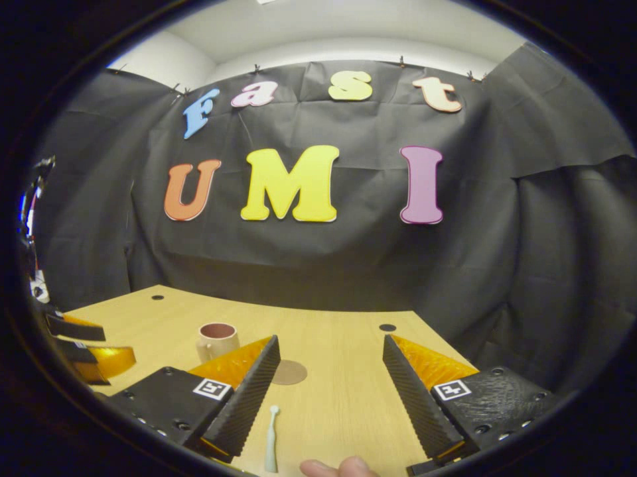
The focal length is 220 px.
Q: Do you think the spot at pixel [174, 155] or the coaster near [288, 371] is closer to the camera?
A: coaster near [288, 371]
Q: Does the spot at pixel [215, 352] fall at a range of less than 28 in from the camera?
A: yes
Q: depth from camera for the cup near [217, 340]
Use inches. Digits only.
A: 12.1
